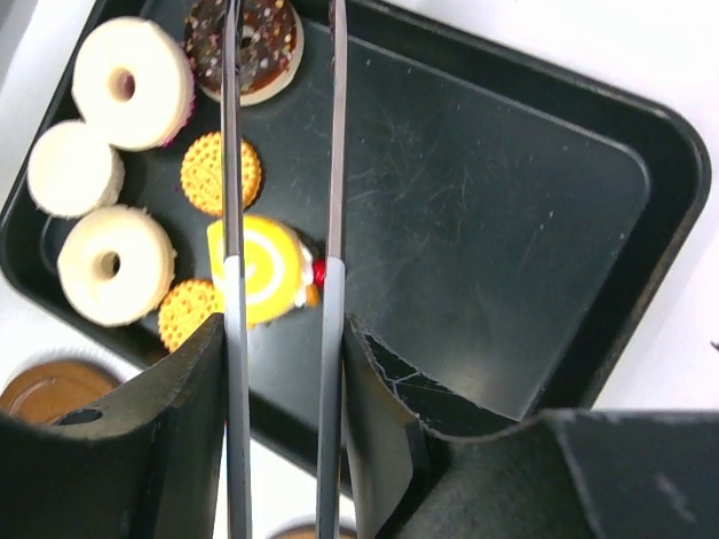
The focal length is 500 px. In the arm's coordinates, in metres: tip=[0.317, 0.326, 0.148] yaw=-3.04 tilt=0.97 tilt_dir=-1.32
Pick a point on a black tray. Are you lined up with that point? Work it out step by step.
Black tray: at (529, 181)
Where the gripper would land if it went straight down: (341, 311)
Offset right in the image ~ 0.103 m
Offset up in the image ~ 0.069 m
Image right, in the arm's axes = (cos(yaw), sin(yaw)) = (cos(-3.04), sin(-3.04)) = (-0.995, -0.101)
Image up, in the arm's axes = (-sin(yaw), cos(yaw)) = (0.101, -0.995)
Move = offset right * image right + offset up * image up = 0.103 * (-0.995, -0.101) + 0.069 * (0.101, -0.995) = (-0.096, -0.079) m
Goal = tip + move = (0.317, 0.326) + (-0.096, -0.079) = (0.221, 0.247) m
Distance to move = sqrt((-0.096)**2 + (-0.079)**2) = 0.124 m
Lined up (within 0.02 m)? 0.124 >= 0.02, so no
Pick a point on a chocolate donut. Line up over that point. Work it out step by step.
Chocolate donut: at (269, 53)
Where the gripper would land if it went straight down: (341, 311)
Offset right in the image ~ -0.032 m
Offset up in the image ~ 0.139 m
Image right, in the arm's axes = (cos(yaw), sin(yaw)) = (cos(-3.04), sin(-3.04)) = (-0.995, -0.101)
Image up, in the arm's axes = (-sin(yaw), cos(yaw)) = (0.101, -0.995)
Move = offset right * image right + offset up * image up = -0.032 * (-0.995, -0.101) + 0.139 * (0.101, -0.995) = (0.046, -0.135) m
Goal = tip + move = (0.317, 0.326) + (0.046, -0.135) = (0.363, 0.191) m
Distance to move = sqrt(0.046**2 + (-0.135)**2) = 0.143 m
Lined up to begin with (within 0.02 m)? 0.143 >= 0.02, so no
